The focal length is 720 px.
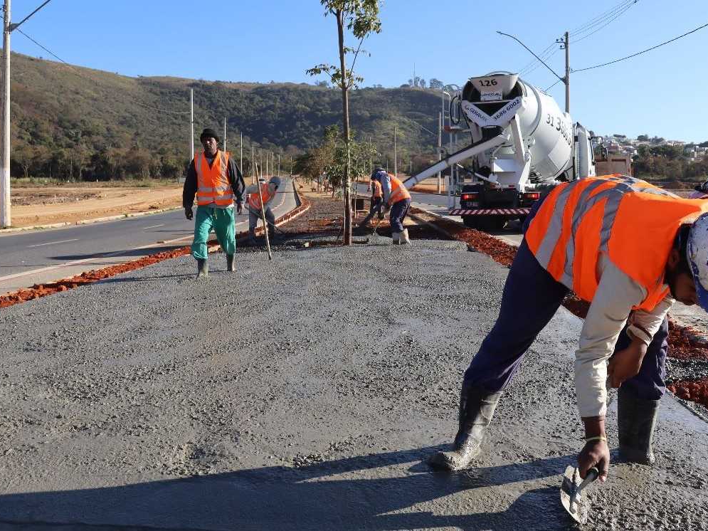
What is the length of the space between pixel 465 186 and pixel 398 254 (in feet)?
19.7

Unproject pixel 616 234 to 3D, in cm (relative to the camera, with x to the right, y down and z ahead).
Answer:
(88, -10, 243)

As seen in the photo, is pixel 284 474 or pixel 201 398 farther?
pixel 201 398

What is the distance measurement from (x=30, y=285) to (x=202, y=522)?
7.31 m

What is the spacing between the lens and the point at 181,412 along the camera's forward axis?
3.91 meters

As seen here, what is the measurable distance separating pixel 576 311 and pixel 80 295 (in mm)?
5098

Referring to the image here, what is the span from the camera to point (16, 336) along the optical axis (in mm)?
5678

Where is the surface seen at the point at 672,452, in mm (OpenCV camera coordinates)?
(1487, 873, 3384)

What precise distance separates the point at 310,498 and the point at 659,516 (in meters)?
1.35

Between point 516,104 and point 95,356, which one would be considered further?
point 516,104

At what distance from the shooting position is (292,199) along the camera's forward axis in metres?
43.8

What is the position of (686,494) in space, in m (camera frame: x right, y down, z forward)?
(1.36, 0.94, 2.96)

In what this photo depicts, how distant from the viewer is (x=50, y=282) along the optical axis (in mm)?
9029

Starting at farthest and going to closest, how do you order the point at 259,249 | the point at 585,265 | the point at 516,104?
the point at 516,104
the point at 259,249
the point at 585,265

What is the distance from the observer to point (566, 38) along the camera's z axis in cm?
3154

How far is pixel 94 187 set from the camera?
202 feet

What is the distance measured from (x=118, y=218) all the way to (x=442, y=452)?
1007 inches

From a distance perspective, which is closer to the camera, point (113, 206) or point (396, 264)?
point (396, 264)

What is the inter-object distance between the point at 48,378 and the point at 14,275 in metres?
6.27

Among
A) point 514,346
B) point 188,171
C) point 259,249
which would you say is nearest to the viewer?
point 514,346

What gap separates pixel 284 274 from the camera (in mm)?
9187

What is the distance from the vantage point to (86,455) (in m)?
3.29

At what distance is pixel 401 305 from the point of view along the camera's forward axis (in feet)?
23.2
